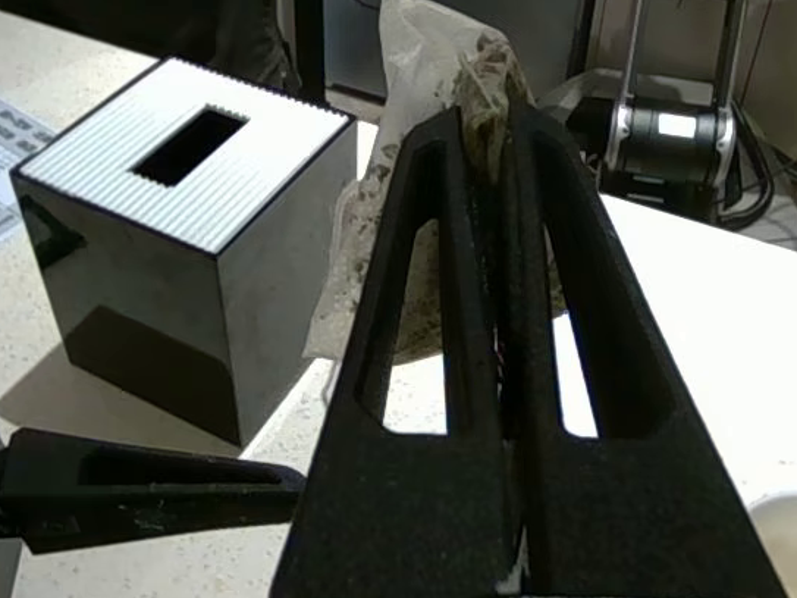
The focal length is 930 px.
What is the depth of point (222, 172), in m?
0.487
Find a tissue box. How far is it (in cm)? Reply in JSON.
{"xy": [178, 194], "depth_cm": 47.4}
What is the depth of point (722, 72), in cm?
132.7
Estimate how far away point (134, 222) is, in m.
0.459
